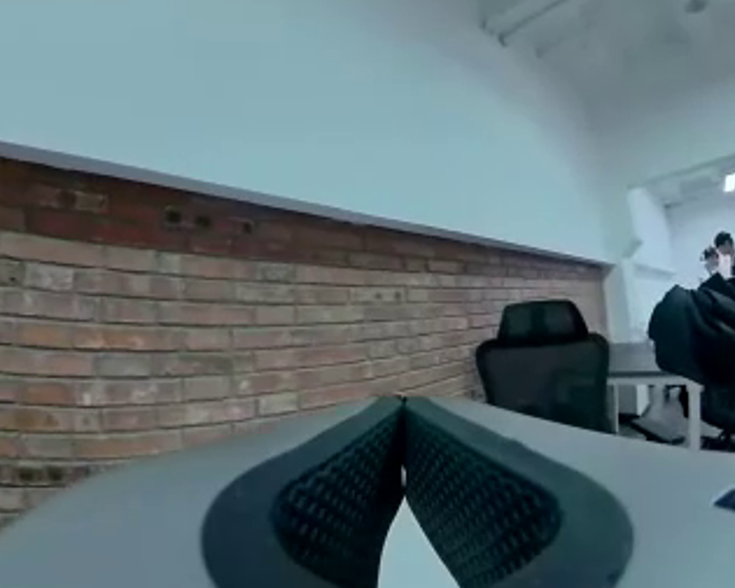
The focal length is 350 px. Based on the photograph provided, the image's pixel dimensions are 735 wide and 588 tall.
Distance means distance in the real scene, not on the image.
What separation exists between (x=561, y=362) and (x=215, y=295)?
120.6 centimetres

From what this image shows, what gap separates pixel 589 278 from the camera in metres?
2.476

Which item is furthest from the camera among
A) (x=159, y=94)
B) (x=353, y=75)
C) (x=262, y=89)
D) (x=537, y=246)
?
(x=537, y=246)

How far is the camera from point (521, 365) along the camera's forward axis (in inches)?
51.25

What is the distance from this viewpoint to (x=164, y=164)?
0.652 metres

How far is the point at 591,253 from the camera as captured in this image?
223.1 centimetres

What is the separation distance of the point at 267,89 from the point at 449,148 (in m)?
0.753

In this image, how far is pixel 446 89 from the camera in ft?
4.282

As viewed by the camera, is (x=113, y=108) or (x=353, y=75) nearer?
(x=113, y=108)

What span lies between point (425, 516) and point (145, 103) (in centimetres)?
85.3

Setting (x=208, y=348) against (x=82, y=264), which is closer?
(x=82, y=264)

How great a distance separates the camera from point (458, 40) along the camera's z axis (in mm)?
1431

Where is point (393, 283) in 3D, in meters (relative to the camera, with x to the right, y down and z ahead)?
(0.087, -0.034, 1.198)

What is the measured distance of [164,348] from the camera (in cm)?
76.0

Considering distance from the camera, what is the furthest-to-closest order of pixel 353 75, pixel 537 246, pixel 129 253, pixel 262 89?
1. pixel 537 246
2. pixel 353 75
3. pixel 262 89
4. pixel 129 253

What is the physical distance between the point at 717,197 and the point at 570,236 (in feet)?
15.485

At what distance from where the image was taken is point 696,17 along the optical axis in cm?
155.6

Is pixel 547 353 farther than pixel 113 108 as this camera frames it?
Yes

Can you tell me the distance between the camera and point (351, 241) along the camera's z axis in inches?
43.33

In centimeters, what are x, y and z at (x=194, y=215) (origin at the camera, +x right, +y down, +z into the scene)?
(-42.8, -18.1, 81.3)

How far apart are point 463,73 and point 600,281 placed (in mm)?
2229

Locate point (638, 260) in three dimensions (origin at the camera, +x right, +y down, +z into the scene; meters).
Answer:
(2.711, -0.246, 2.969)

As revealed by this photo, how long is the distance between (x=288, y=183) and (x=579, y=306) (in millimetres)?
2277
